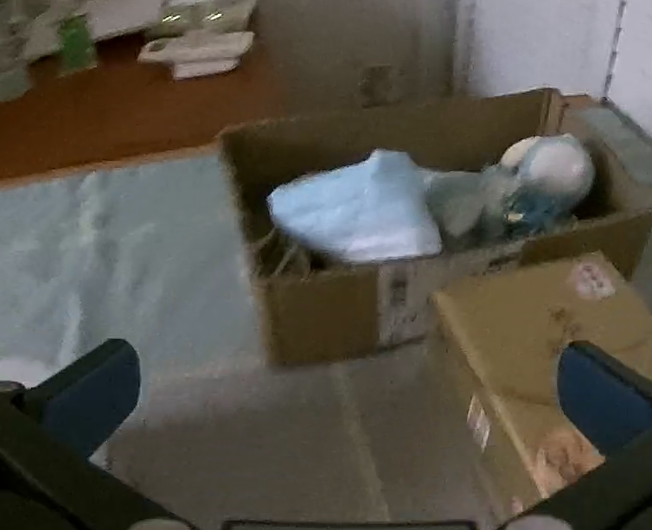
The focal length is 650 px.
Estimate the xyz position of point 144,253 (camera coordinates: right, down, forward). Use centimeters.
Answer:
(-11.7, -0.6, 40.7)

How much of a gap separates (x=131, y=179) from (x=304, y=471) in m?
0.273

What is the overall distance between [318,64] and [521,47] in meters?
0.364

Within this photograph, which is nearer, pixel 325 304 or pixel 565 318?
pixel 565 318

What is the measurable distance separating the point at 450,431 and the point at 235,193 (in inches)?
6.35

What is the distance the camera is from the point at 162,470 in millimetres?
292

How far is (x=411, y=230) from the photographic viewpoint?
29.2 cm

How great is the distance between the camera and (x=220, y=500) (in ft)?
0.920

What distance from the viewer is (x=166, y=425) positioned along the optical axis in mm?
311

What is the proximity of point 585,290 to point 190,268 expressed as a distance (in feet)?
0.765

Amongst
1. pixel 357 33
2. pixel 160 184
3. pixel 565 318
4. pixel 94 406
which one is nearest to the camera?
pixel 94 406

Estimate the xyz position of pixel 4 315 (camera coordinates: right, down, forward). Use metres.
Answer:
(-0.199, 0.035, 0.366)

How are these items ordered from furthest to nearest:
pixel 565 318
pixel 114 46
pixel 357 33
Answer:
pixel 357 33 > pixel 114 46 > pixel 565 318

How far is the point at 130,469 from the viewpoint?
0.292 meters

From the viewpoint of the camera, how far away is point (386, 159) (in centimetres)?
29.4

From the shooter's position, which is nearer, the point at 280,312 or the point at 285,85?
the point at 280,312

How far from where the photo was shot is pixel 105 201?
1.474ft

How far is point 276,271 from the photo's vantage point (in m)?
0.328

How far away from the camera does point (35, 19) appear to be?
839 mm

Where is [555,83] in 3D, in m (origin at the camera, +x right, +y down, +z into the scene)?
(0.280, -0.218, 0.729)

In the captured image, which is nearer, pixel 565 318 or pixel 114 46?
pixel 565 318

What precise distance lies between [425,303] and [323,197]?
0.074 metres

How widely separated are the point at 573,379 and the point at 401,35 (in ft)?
3.254
